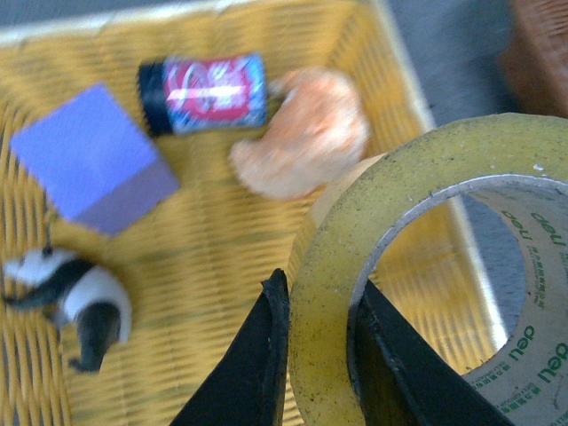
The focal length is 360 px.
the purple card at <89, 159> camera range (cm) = 18
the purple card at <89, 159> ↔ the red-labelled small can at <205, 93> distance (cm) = 8
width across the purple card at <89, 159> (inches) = 2
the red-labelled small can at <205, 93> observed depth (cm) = 22
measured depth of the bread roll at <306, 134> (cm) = 21
